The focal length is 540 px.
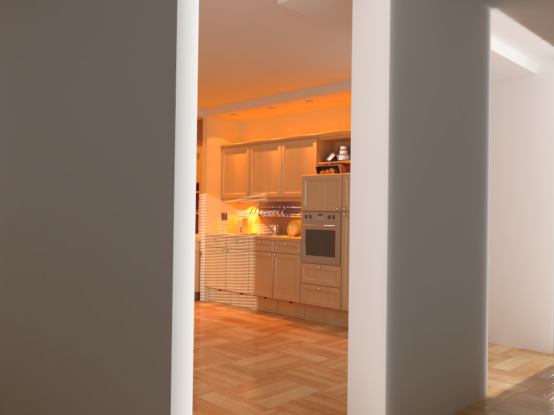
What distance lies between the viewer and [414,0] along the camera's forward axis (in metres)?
3.08

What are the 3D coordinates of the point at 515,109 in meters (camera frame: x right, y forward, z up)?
(2.30, 5.23, 0.94)

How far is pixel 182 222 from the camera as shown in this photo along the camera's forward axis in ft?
6.75

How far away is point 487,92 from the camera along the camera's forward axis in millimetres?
3769

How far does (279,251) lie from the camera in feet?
21.6

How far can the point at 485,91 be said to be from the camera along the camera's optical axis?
374cm

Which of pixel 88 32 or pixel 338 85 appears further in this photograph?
pixel 338 85

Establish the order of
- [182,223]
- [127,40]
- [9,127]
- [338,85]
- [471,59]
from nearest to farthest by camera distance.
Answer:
1. [182,223]
2. [127,40]
3. [9,127]
4. [471,59]
5. [338,85]

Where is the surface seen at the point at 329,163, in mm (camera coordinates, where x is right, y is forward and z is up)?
(615, 6337, 511)

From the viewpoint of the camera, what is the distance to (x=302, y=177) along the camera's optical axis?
20.8 ft

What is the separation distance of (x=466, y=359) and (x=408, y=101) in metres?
1.75

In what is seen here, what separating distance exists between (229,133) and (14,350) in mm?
5246

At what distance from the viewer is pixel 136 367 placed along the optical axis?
2.19 m

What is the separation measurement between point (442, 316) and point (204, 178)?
492 centimetres

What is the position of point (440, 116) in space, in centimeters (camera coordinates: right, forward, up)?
(99, 329, 55)

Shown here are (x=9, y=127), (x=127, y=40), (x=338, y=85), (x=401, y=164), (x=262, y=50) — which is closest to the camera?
(x=127, y=40)

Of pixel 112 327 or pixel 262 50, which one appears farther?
pixel 262 50

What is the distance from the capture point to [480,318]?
3703mm

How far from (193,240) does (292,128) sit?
5.36 metres

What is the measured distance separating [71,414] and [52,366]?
0.29 m

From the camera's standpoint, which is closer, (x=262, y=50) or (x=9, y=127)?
(x=9, y=127)

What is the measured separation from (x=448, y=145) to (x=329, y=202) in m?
2.76

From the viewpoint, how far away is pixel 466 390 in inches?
140
